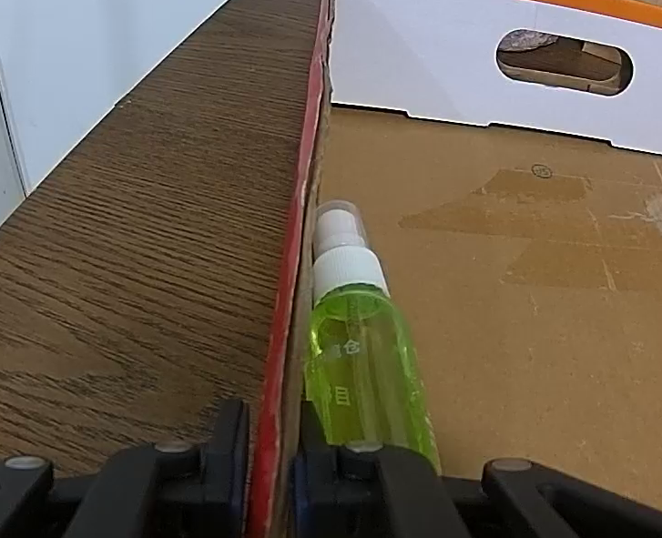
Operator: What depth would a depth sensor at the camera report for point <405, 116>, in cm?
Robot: 30.8
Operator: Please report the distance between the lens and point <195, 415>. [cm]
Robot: 19.7
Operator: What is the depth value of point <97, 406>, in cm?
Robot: 19.6
